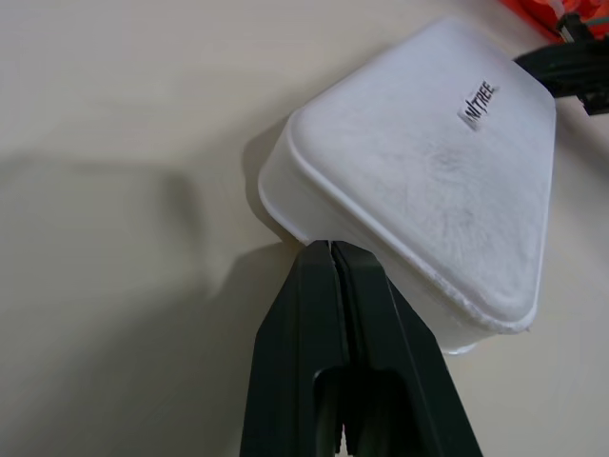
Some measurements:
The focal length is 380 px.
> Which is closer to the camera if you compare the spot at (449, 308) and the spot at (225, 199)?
spot at (449, 308)
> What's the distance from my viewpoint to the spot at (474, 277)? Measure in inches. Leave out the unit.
3.5
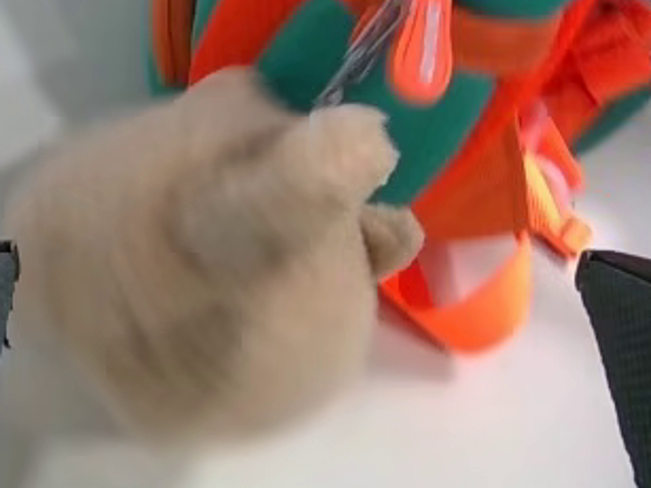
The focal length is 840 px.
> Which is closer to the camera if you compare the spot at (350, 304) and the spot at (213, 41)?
spot at (350, 304)
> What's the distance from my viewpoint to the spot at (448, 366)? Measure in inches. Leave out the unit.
10.4
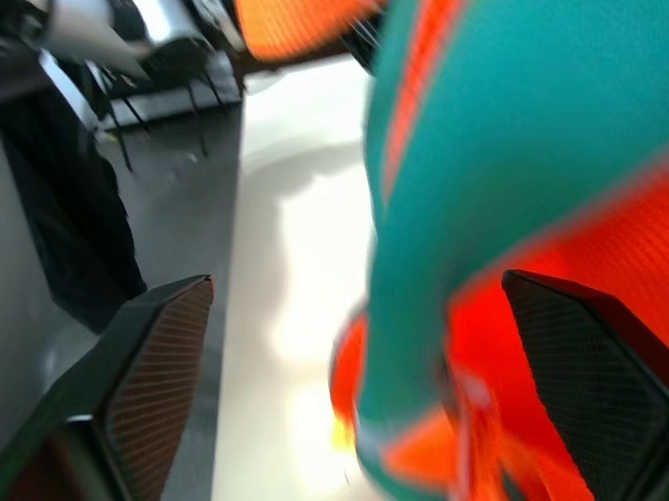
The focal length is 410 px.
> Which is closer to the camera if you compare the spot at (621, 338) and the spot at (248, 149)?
spot at (621, 338)
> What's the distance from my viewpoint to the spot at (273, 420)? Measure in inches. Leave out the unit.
9.5
